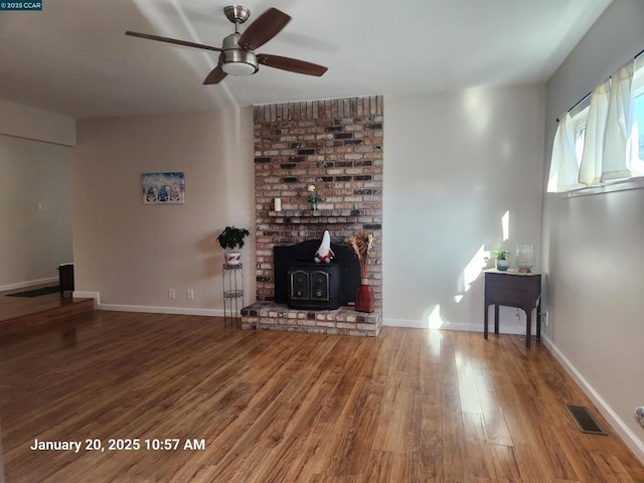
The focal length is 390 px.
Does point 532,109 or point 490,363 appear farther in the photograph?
point 532,109

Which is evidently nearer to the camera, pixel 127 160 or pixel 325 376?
pixel 325 376

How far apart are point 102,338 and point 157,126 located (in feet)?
8.80

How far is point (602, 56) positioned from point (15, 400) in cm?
453

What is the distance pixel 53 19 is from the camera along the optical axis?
2.61 meters

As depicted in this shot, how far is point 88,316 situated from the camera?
16.3 ft

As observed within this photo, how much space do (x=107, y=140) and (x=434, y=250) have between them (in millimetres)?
4443

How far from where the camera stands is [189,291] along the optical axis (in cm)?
504

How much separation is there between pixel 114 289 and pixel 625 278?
18.1ft

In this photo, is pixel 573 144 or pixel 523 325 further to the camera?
pixel 523 325

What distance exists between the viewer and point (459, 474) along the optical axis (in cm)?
188

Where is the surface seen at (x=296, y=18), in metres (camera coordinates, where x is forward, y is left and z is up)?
(2.63, 0.17, 1.50)

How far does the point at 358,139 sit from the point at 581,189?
2280 mm

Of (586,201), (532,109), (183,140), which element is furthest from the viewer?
(183,140)

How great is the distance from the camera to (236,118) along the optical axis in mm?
4789

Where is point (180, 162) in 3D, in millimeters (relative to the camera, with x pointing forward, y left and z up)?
(4996, 1807, 1009)

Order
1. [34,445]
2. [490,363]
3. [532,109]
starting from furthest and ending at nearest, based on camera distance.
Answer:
[532,109]
[490,363]
[34,445]

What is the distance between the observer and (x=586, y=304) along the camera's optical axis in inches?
108

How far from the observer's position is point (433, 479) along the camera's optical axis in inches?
72.8

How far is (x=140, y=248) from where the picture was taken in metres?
5.20

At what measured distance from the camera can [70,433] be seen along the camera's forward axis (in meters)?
2.26

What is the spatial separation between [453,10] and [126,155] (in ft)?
14.3

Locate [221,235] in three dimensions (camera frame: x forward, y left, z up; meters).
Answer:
(4.62, 1.18, 0.07)
